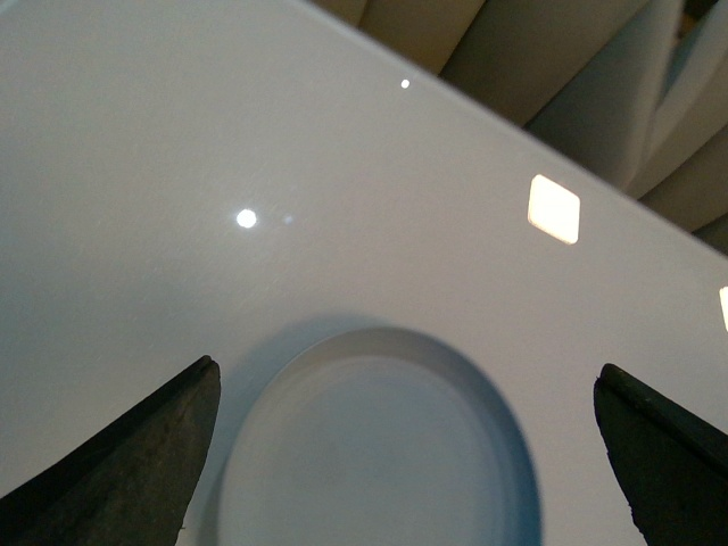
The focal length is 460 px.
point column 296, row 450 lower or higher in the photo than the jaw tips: Lower.
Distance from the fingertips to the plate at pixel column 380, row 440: 0.19 m.
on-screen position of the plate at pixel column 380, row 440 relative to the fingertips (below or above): Below.
